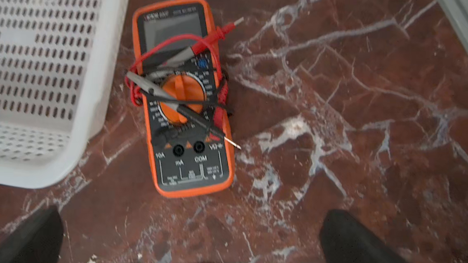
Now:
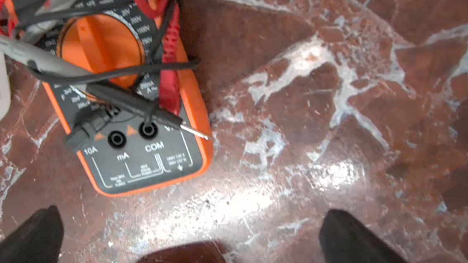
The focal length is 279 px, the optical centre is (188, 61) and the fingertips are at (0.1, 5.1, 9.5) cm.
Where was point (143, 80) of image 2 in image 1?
[204, 113]
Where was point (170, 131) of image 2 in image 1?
[212, 149]
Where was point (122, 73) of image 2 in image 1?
[196, 104]
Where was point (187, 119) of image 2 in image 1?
[223, 143]
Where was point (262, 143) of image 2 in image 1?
[265, 181]
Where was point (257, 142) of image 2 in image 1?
[261, 180]
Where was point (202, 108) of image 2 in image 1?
[232, 144]
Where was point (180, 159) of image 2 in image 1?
[215, 170]
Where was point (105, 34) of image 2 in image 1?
[187, 86]
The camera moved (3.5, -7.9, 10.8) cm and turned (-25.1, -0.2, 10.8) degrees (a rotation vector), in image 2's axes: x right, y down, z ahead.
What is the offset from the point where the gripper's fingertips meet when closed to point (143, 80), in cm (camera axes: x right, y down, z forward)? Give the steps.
In image 1: (204, 113)
Lens distortion: small
With the camera's turn undone = (204, 113) rotated by (25.1, 0.2, -10.8) degrees = (203, -15)
Shift in y = -15 - 80 = -95 px
Pixels from centre = -15 - 61 = -76 px
Depth = (focal length × move down - pixels from centre × move ahead) / shift = (279 × (-7.9) - (-76) × 10.8) / (-95) = (-2204.1 - (-820.8)) / (-95) = -1383.3 / (-95) = 14.6 cm
Right of the camera = (x - centre x) × depth / focal length = (143 - 188) × 14.6 / 279 = -2.4 cm
Down from the camera = (y - centre y) × depth / focal length = (80 - 61) × 14.6 / 279 = 1.0 cm
From the fingertips = (right, down, depth) - fingertips = (-2.4, 1.0, 14.6) - (0.1, 5.1, 9.5) = (-2.5, -4.1, 5.1) cm
Between the fingers? no
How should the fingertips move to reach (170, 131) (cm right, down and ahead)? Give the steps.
In image 1: (212, 149)
Lens distortion: small
With the camera's turn undone = (212, 149) rotated by (25.1, 0.2, -10.8) degrees = (216, 19)
Shift in y = 19 - 131 = -112 px
Pixels from centre = 19 - 61 = -42 px
Depth = (focal length × move down - pixels from centre × move ahead) / shift = (279 × (-7.9) - (-42) × 10.8) / (-112) = (-2204.1 - (-453.6)) / (-112) = -1750.5 / (-112) = 15.6 cm
Right of the camera ≈ -1.0 cm
Down from the camera ≈ 3.6 cm
From the fingertips = (right, down, depth) - fingertips = (-1.0, 3.6, 15.6) - (0.1, 5.1, 9.5) = (-1.1, -1.5, 6.1) cm
Between the fingers? no
